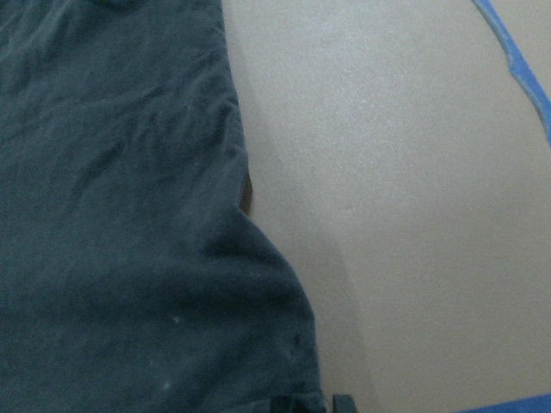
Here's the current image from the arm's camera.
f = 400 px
Q1. Depth to the spot at (48, 336), please. Report lengths in cm.
A1. 18.2

Q2. What's the depth to the spot at (93, 163), in cm?
A2. 21.8

Q3. Compute the depth of the spot at (259, 22) in camera coordinates. Report lengths in cm.
A3. 23.8

Q4. If you measured straight from the spot at (268, 279) to the spot at (358, 278) with a ruler, what would you get, in cm?
A4. 3.9

Q5. How far off is the spot at (48, 336) from the spot at (93, 163), in cm?
A5. 9.1

Q6. Give the 3D distance separating the spot at (349, 236) and the spot at (259, 22). Report lengths in cm.
A6. 14.4

Q7. Estimate how far from the lens the spot at (268, 279) is. Report lengths in cm.
A7. 16.3

Q8. What's the depth to the spot at (349, 236), in cm?
A8. 17.6

